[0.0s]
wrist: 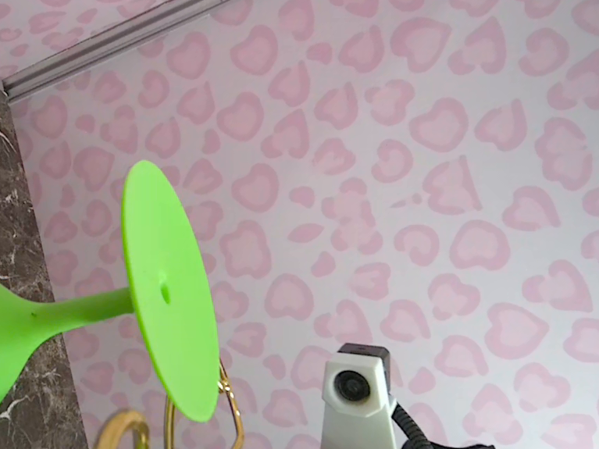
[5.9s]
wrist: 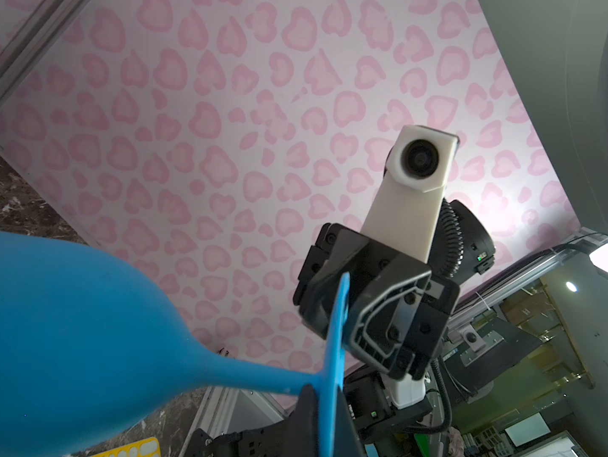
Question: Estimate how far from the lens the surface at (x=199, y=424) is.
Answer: 60 cm

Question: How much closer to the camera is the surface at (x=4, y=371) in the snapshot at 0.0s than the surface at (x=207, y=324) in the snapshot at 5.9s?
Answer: 64 cm

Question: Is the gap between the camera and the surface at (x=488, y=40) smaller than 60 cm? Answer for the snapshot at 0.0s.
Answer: nope

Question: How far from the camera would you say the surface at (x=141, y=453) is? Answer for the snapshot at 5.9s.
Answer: 48 cm

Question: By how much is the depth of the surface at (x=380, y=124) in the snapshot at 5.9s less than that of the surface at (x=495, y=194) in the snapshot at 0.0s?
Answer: 24 cm

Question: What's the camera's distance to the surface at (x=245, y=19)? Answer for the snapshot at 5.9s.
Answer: 58 cm

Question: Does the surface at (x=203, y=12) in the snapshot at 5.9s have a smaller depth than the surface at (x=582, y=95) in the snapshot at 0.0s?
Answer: yep

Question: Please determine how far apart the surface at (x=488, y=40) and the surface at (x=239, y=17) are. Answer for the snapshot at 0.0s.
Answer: 35 cm

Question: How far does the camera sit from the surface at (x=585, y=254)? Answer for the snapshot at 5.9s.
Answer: 59 cm

